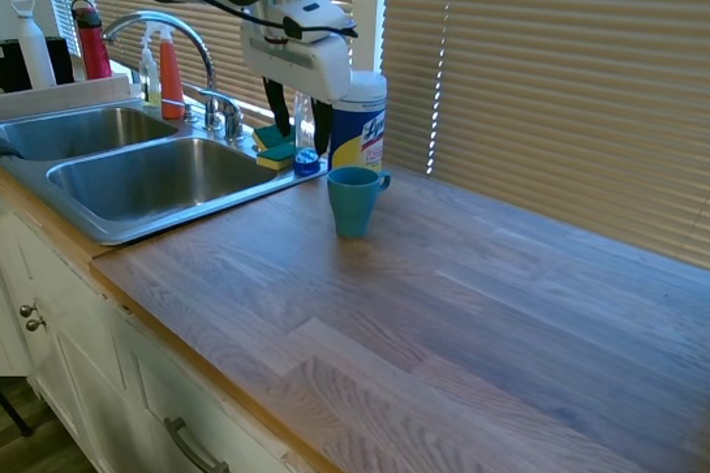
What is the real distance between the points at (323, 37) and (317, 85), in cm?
6.2
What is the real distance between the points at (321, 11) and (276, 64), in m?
0.114
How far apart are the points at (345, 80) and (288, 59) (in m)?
0.089
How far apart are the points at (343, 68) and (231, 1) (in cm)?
15.5
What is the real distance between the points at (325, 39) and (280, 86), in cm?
15.2
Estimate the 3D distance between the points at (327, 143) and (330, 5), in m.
0.185
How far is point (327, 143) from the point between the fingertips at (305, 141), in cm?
5.0
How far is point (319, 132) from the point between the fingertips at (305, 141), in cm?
6.7
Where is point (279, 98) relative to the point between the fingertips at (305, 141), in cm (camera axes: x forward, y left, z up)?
-1.9, 3.8, 5.9
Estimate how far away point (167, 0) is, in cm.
59.9
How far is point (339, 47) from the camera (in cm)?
61.2
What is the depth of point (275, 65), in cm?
69.8
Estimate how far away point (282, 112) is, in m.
0.770
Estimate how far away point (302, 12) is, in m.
0.597
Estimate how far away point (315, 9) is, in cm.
60.1
